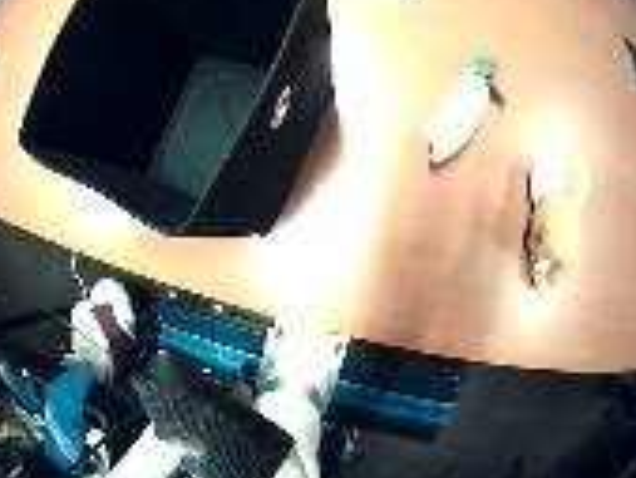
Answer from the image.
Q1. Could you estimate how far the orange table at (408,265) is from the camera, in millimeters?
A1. 455 mm.

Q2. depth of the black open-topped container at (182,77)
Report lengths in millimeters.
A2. 448 mm.

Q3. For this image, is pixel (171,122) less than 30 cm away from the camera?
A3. No.

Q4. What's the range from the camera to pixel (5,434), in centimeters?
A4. 38.0 cm.

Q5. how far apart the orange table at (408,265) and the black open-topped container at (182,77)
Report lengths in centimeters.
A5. 51.7 cm.

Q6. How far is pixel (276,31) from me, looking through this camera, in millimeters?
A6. 333 mm.

